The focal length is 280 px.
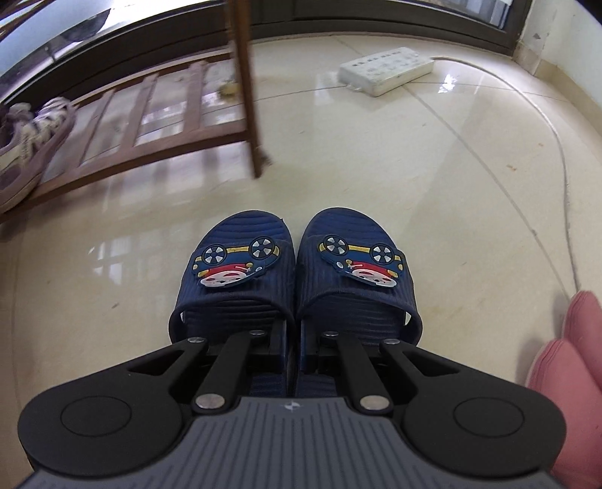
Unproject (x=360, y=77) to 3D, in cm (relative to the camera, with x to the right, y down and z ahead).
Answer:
(9.0, -25.5, 34.4)

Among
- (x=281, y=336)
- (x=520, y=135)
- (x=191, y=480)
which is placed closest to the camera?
(x=191, y=480)

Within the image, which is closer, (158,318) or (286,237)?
(286,237)

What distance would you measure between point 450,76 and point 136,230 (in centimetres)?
61.4

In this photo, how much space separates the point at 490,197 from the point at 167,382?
0.354 metres

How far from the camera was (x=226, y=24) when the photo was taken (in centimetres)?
40.8

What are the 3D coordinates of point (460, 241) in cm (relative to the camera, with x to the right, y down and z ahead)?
(15.9, -1.1, 24.2)

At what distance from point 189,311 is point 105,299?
13.5 centimetres

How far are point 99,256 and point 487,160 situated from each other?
1.576ft

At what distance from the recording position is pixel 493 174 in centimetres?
29.4

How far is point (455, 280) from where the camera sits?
0.733 feet

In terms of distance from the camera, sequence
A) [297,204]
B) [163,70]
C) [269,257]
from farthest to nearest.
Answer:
[163,70] → [297,204] → [269,257]

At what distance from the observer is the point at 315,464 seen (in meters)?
0.039

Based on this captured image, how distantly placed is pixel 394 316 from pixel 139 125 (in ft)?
0.967

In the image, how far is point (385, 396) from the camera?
5.8 cm

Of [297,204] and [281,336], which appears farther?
[297,204]

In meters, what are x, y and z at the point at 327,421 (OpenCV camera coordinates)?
(0.006, 0.035, 0.050)

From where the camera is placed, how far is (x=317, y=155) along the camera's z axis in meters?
0.288

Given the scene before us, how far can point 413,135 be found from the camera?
31.5cm

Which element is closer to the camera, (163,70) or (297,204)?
(297,204)

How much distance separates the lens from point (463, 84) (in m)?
0.421

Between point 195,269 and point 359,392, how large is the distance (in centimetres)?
11.5

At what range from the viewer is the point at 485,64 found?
52.3cm
